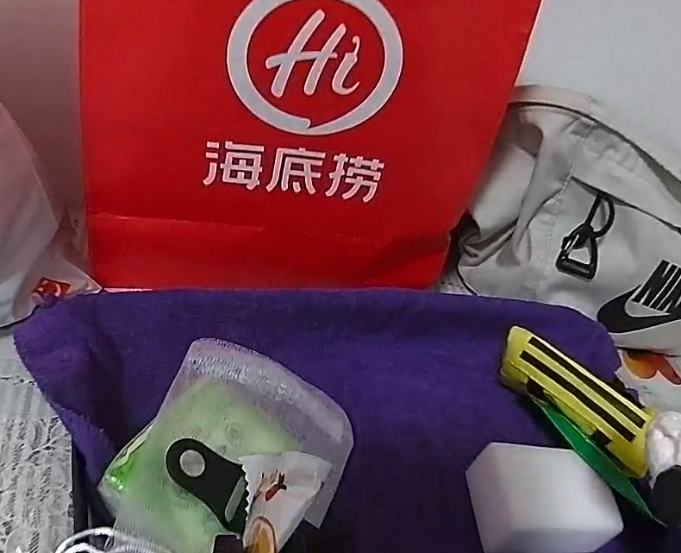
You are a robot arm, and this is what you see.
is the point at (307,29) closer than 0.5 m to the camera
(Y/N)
Y

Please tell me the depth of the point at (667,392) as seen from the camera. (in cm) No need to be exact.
41 cm

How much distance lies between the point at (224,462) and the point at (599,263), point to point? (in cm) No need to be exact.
30 cm

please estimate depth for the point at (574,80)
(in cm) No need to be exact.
43 cm

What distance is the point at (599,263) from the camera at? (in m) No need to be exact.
0.36 m

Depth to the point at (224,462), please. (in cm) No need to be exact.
19 cm

